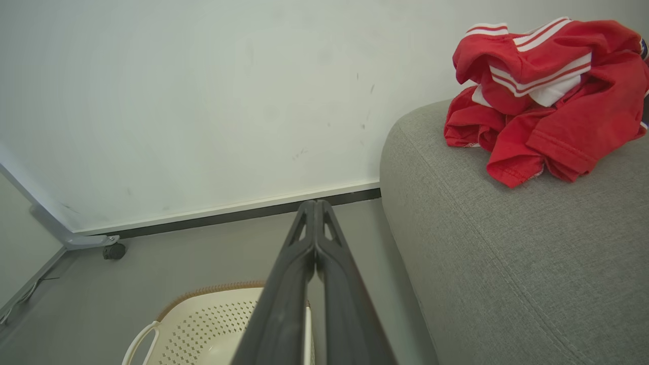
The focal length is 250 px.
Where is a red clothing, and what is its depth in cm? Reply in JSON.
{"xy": [550, 110], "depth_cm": 23.5}
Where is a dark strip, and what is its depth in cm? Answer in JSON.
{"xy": [370, 194], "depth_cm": 76.8}
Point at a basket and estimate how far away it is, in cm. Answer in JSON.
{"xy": [199, 325], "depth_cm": 50.4}
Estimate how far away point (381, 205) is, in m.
0.752
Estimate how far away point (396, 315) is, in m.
0.508
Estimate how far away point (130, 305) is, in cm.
65.3
